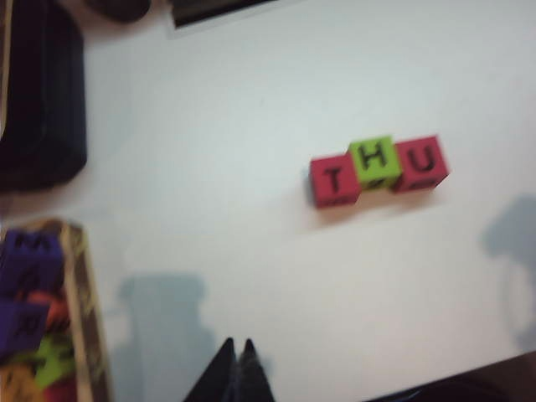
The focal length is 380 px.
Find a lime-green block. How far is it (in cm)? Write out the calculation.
Position in the image: (374, 155)
Endpoints: (369, 139), (382, 187)
Apparent size = √((382 - 369)² + (187 - 139)²) = 50 px
Real size ≈ 5.9 cm
Depth = focal length × real size / apparent size = 380 × 5.9 / 50 = 44.8 cm
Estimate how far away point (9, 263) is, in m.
0.388
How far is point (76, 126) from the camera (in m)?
0.501
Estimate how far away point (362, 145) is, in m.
0.447
